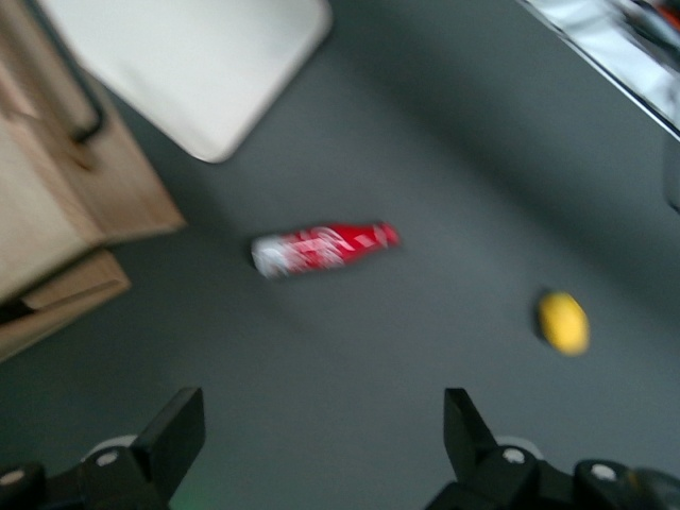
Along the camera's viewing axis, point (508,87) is 552 millimeters out.
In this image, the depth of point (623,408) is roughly 632 millimeters.
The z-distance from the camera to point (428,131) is 563 millimeters.
